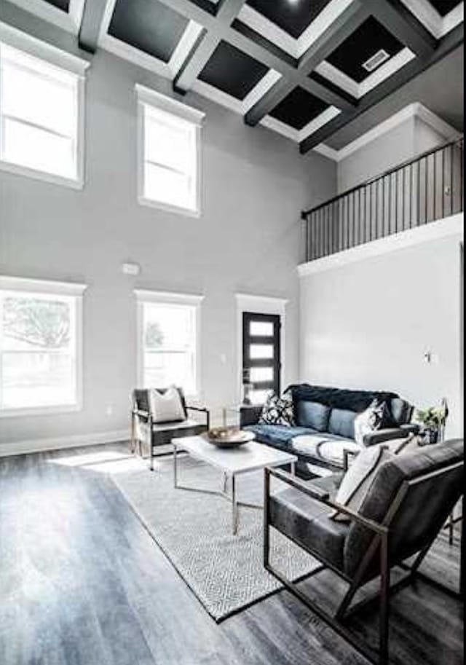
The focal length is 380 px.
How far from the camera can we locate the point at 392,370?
5938 millimetres

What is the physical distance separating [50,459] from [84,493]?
133cm

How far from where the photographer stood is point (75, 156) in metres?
5.44

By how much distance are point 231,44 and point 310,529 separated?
6.20 m

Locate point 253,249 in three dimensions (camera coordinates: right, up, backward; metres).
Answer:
(0.40, 1.59, -7.26)

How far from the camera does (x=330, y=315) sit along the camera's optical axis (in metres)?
7.13

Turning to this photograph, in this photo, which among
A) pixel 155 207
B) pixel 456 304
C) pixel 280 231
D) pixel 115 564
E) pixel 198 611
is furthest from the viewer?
pixel 280 231

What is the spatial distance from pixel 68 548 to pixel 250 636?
149cm

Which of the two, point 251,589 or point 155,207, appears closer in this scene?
point 251,589

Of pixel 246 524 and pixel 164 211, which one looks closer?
pixel 246 524

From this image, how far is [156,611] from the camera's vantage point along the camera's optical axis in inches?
80.0

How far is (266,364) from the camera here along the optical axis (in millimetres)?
7434

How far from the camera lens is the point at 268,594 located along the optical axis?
2150 millimetres

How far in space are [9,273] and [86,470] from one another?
2.67 meters

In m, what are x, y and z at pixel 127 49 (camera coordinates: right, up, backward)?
(-1.62, 4.33, -5.82)

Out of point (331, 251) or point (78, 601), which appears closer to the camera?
point (78, 601)

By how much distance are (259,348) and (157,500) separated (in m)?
4.21

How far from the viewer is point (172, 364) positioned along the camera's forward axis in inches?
249

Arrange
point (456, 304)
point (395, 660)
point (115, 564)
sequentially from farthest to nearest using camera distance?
point (456, 304) → point (115, 564) → point (395, 660)

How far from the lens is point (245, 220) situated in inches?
282

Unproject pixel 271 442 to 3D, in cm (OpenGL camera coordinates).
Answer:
(47, -132, -458)

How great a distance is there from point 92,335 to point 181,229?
7.53ft

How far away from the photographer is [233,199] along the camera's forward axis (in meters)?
7.02
